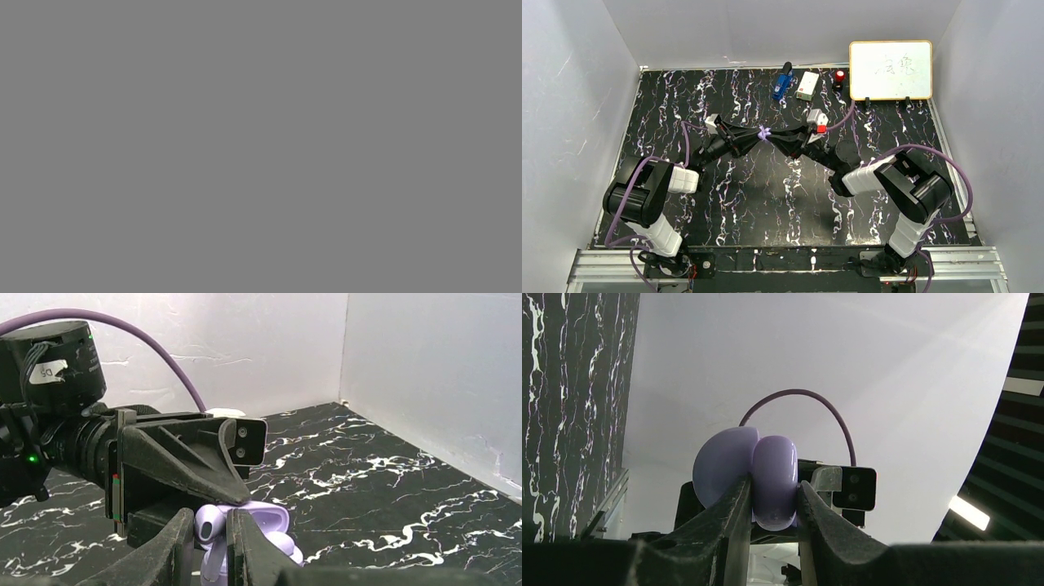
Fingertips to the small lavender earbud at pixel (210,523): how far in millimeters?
6 millimeters
